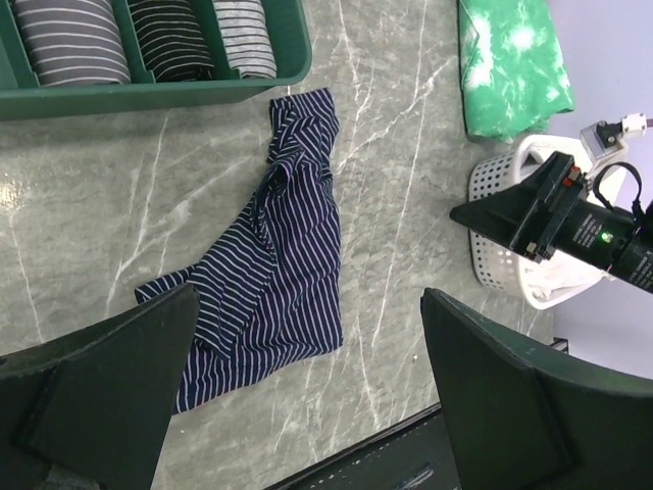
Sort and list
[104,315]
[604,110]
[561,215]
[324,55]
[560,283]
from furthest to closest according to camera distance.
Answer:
[604,110], [560,283], [324,55], [561,215], [104,315]

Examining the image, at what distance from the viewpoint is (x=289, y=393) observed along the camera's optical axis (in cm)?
39.1

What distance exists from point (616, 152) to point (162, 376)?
0.454m

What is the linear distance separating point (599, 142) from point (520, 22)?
343 mm

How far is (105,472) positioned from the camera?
88 millimetres

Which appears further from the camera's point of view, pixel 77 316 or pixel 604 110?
pixel 604 110

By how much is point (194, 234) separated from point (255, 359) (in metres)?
0.120

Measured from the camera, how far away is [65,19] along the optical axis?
225 millimetres

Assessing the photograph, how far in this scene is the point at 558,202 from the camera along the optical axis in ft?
1.277

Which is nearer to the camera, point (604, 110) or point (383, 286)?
point (383, 286)

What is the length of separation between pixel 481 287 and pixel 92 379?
60.2cm

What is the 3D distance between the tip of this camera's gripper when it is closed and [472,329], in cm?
6.5

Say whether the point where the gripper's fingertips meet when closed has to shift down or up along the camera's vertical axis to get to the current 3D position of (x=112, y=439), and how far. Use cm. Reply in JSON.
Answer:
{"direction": "down", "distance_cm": 2.6}

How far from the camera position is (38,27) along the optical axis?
0.728 feet

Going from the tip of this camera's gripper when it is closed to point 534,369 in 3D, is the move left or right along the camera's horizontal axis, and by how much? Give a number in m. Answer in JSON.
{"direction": "right", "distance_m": 0.046}

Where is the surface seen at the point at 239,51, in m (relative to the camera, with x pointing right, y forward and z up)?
(-0.063, 0.292, 0.144)

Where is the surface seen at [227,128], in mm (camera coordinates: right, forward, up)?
(-86, 350, 105)

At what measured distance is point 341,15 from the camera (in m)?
0.434

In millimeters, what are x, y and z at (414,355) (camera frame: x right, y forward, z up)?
(115, 510, -138)

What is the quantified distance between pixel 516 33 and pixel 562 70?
0.130 m

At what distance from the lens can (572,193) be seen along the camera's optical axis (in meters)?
0.384

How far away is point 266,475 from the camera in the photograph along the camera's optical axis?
375mm

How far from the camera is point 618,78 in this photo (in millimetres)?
709

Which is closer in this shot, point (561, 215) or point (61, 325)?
point (61, 325)

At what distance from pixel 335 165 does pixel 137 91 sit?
23.3cm

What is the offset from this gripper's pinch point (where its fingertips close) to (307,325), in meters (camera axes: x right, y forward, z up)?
(-0.010, 0.224, -0.055)

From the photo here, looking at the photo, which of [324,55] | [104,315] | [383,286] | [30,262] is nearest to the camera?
[30,262]
